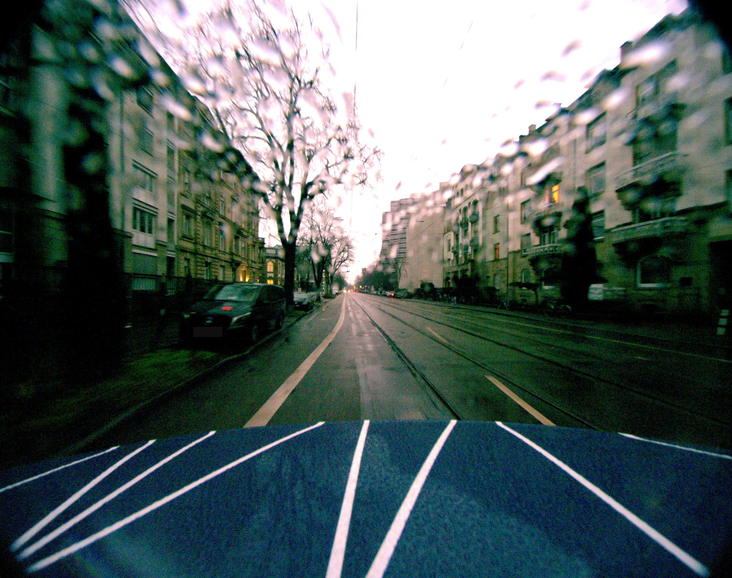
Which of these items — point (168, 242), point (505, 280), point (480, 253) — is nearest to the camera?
point (168, 242)

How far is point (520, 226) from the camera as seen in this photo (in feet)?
90.3

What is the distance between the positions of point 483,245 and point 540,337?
1082 inches

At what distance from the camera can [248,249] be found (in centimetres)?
3544

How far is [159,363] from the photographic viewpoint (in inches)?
211

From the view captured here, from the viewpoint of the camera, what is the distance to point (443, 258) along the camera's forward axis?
2153 inches

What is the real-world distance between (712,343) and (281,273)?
54.3m

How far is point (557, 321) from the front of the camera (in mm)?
13589

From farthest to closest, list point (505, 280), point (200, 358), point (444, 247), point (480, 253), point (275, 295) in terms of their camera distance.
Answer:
point (444, 247) → point (480, 253) → point (505, 280) → point (275, 295) → point (200, 358)

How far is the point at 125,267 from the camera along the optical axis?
51.9ft

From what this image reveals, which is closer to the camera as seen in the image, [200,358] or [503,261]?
[200,358]

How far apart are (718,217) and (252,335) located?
22.1 m

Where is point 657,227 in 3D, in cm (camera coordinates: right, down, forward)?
(1592, -353, 1413)

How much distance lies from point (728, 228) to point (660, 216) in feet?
10.3

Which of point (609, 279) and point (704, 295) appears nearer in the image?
point (704, 295)

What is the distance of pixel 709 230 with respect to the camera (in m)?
12.9

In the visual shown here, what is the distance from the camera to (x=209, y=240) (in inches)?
1007

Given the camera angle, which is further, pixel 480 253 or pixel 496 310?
pixel 480 253

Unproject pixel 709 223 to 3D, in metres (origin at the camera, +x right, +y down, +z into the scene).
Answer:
(17.11, -3.41, 12.85)

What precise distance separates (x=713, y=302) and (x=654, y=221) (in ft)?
15.9

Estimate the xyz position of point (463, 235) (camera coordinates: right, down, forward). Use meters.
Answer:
(14.96, -8.75, 39.91)

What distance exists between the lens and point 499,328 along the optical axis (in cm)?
1106

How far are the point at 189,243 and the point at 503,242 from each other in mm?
32548
